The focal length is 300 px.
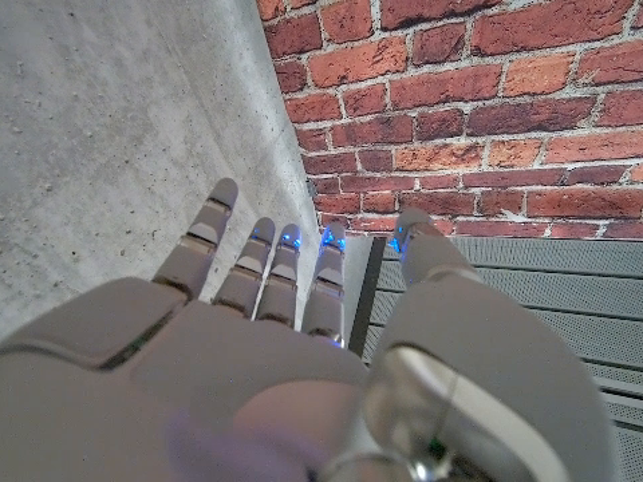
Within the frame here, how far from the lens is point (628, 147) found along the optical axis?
0.570 m

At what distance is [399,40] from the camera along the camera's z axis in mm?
542

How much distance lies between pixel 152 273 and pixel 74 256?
11.3cm

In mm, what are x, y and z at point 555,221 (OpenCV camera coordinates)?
(517, -39, 701)

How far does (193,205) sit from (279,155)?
332 mm

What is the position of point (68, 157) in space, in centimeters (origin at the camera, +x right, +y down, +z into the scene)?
(-31.2, -9.5, 35.1)

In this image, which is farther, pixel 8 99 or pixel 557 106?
pixel 557 106

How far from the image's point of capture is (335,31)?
55.4cm

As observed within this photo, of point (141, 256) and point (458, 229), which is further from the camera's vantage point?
point (458, 229)

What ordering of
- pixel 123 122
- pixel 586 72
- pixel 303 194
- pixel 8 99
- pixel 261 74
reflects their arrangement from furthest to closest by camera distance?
pixel 303 194
pixel 261 74
pixel 586 72
pixel 123 122
pixel 8 99

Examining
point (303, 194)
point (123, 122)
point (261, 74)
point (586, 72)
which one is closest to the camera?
point (123, 122)

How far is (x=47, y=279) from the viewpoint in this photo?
0.332 metres

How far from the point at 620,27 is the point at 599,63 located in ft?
0.145

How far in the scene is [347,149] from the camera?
2.385ft

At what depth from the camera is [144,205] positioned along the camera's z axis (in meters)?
0.444

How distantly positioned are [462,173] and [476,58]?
22.4 centimetres

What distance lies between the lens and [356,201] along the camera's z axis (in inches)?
32.97

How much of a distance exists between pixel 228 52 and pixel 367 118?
313mm

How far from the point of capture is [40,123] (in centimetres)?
32.5

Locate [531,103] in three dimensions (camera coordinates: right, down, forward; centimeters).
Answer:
(36.8, -22.3, 56.0)

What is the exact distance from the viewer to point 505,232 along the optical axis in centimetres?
75.1

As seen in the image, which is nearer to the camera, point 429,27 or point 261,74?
point 429,27

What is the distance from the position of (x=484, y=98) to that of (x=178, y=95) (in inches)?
21.42
